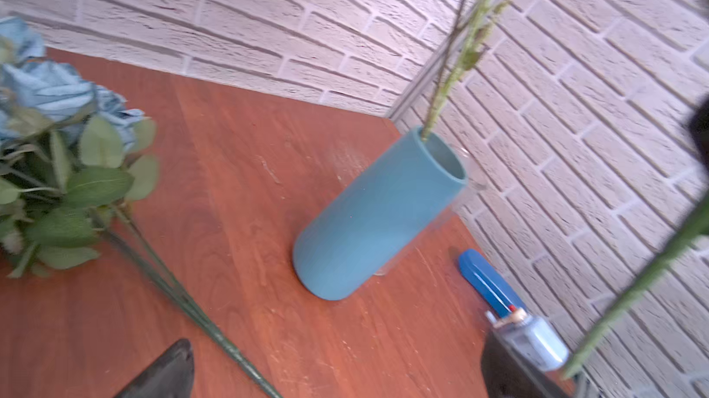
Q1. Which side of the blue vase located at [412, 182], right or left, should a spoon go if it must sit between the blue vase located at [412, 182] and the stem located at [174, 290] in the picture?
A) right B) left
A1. B)

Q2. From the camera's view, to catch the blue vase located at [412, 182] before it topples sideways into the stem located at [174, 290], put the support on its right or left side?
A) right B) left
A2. B)

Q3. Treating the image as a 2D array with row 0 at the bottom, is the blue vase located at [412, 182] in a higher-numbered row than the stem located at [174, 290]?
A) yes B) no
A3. A)

